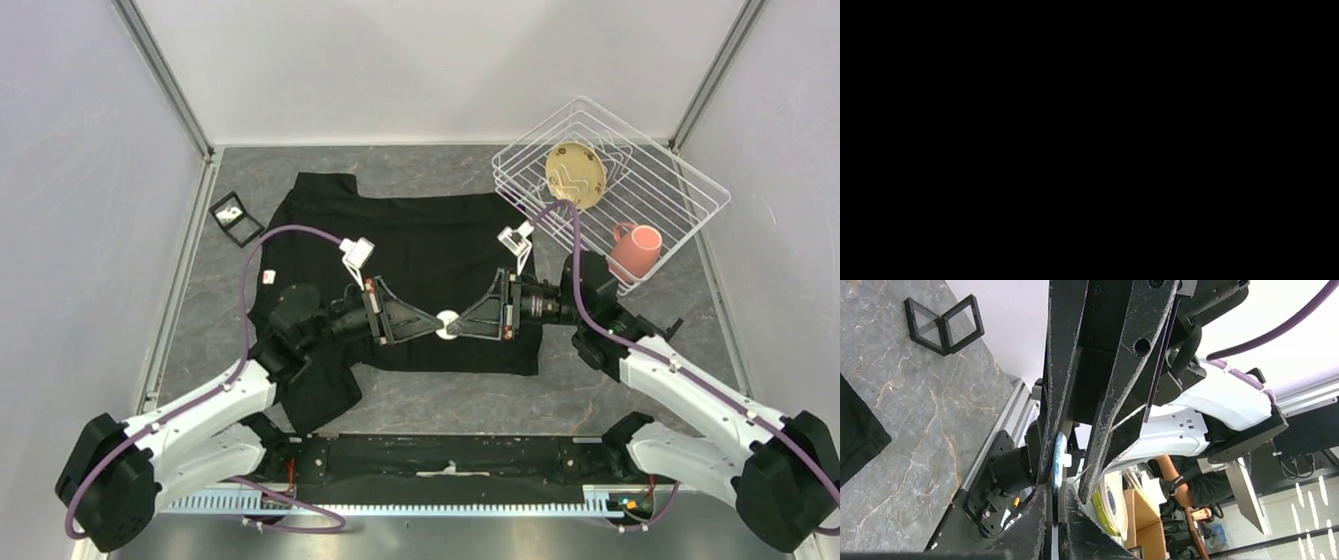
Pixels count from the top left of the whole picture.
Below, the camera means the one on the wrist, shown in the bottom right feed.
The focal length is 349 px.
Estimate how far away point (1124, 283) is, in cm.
18.2
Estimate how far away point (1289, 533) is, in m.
4.211
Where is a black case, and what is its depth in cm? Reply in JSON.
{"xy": [944, 323], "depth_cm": 55.0}
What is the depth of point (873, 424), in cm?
36.1
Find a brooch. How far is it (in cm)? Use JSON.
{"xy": [1060, 462], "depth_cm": 15.7}
